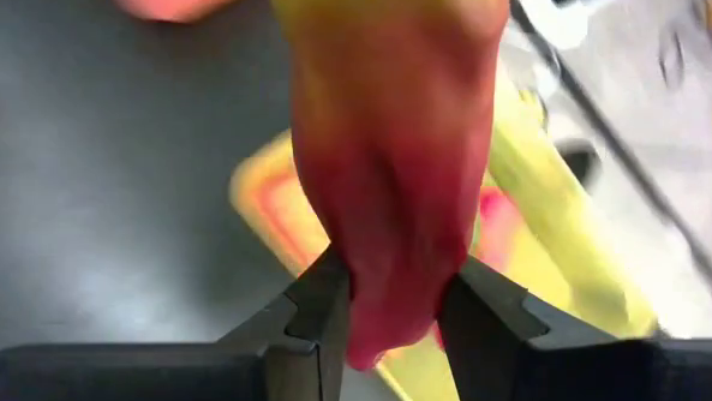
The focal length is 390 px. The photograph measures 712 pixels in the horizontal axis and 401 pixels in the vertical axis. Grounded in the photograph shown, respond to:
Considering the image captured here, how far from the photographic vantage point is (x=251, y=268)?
261 mm

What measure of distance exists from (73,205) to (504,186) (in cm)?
30.3

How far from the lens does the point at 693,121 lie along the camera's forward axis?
1668 mm

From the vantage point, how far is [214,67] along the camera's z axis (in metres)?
0.271

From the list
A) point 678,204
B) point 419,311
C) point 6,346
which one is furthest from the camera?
point 678,204

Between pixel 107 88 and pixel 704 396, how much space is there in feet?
0.988

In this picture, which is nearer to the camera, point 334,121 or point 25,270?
point 334,121

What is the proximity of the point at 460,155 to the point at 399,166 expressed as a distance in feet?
0.035

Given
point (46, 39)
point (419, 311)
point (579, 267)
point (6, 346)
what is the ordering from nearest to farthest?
point (419, 311)
point (6, 346)
point (46, 39)
point (579, 267)

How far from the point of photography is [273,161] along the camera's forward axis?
0.218 m

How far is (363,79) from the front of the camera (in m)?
0.061

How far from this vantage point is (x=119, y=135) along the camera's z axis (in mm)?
248

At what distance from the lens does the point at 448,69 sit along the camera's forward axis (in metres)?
0.058

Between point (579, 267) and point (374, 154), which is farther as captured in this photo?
point (579, 267)

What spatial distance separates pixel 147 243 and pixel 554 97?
60.73 inches

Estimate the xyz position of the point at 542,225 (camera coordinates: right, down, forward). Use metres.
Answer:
(0.152, 0.020, 0.315)

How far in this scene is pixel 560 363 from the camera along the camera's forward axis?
0.049 m

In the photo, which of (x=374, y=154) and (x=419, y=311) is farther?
(x=419, y=311)

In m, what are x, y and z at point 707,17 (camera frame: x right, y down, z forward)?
(1.655, -0.860, 1.783)

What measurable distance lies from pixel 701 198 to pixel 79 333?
2.150m

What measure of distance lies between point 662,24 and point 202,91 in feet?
7.093

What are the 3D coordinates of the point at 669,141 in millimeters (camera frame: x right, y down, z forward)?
(1324, -251, 1605)

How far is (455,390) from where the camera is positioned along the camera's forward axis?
290 mm
